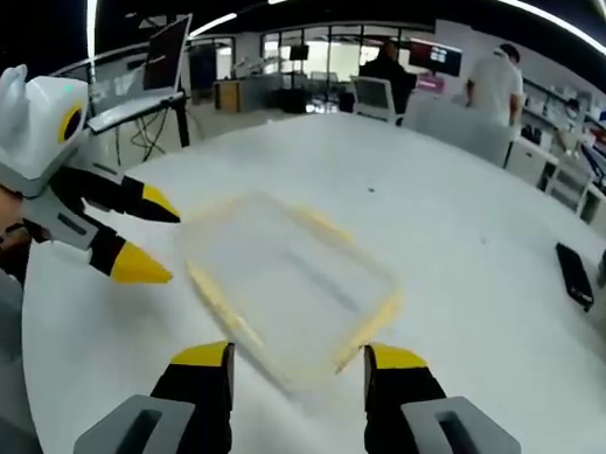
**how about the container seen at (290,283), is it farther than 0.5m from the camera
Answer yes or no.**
no

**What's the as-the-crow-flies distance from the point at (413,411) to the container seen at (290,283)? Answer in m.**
about 0.203m

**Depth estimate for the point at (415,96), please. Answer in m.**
about 0.842m

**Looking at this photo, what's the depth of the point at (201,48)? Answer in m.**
about 4.086m

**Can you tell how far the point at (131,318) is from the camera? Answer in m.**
about 0.196m

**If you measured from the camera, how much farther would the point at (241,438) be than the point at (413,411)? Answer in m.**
about 0.073m

